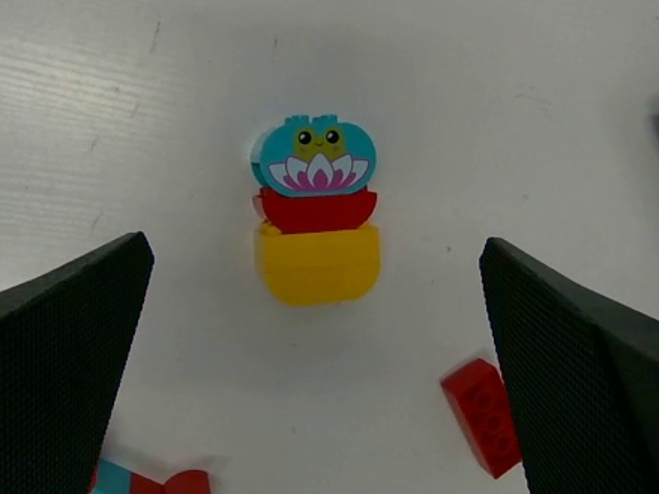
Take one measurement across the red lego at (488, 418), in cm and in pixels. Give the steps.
Actual size ≈ 6.7 cm
Edges: (464, 367), (511, 465)
Size in pixels = √((511 − 464)² + (465 − 367)²) = 109 px
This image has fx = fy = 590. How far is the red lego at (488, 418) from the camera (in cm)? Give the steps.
Depth = focal length × actual size / size in pixels = 590 × 6.7 / 109 = 36.3 cm
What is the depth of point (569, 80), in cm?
39.0
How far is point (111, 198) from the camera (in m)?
0.307
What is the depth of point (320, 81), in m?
0.339
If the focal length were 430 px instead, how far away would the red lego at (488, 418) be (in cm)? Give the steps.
Depth = focal length × actual size / size in pixels = 430 × 6.7 / 109 = 26.4 cm
